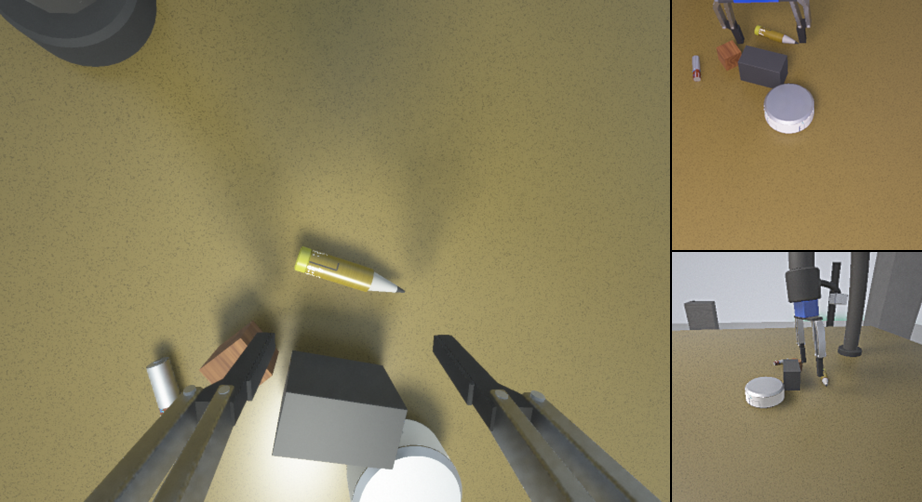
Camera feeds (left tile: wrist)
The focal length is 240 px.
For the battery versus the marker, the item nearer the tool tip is the marker.
